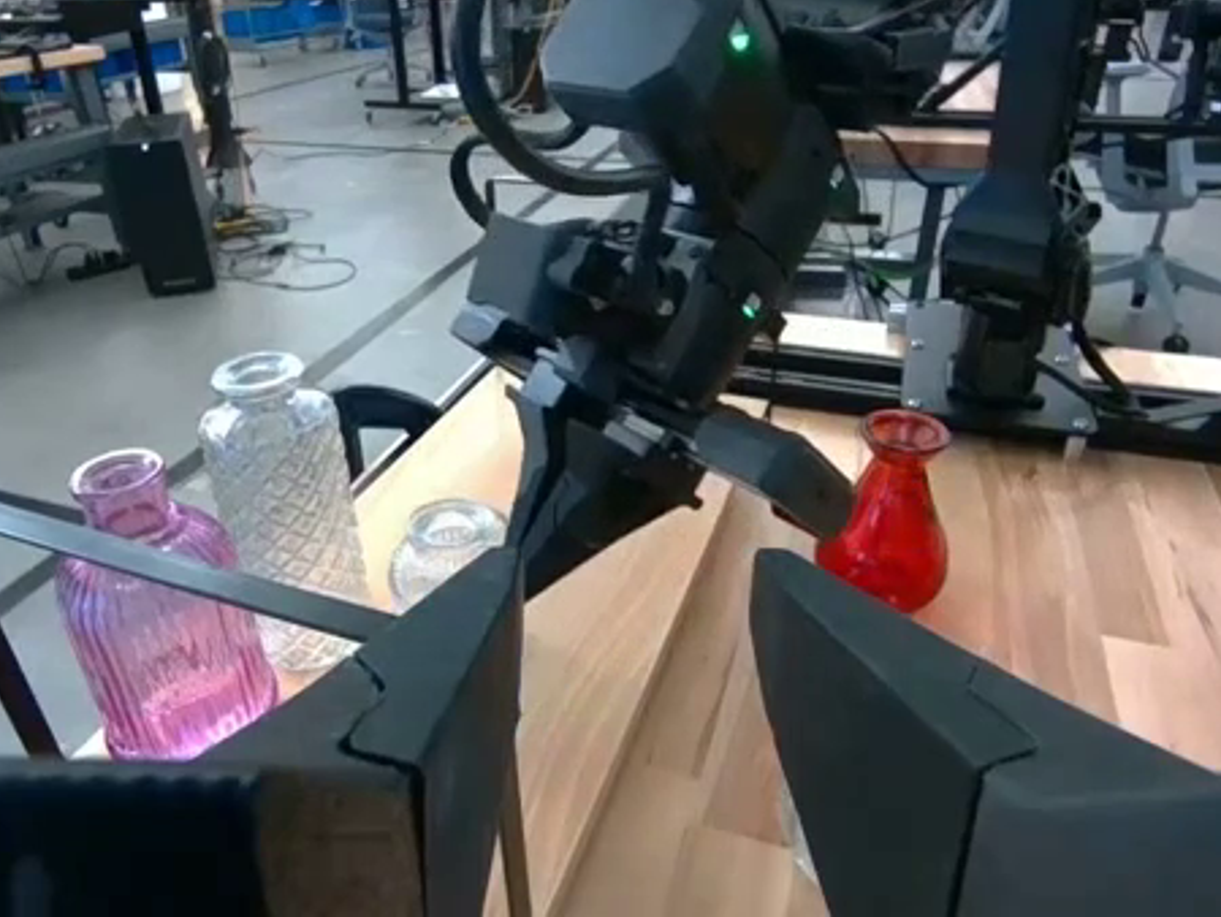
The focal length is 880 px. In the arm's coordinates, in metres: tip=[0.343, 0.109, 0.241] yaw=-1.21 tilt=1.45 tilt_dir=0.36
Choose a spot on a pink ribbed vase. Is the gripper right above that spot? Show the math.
Pink ribbed vase: at (164, 617)
Where the gripper would land: below the picture
Gap right in the picture ≈ -0.154 m
Gap up in the picture ≈ 0.150 m
Picture right, in the arm's axes = (cos(yaw), sin(yaw)) = (cos(-1.21), sin(-1.21)) = (0.353, -0.936)
Picture up, in the arm's axes = (-sin(yaw), cos(yaw)) = (0.936, 0.353)
Move = gap right × picture right + gap up × picture up = -0.154 × (0.353, -0.936) + 0.150 × (0.936, 0.353) = (0.086, 0.197) m
New position = tip + move = (0.343, 0.109) + (0.086, 0.197) = (0.429, 0.306) m
Distance to move = √(0.086² + 0.197²) = 0.215 m
Lined up (within 0.02 m)? 0.215 ≥ 0.02, so no
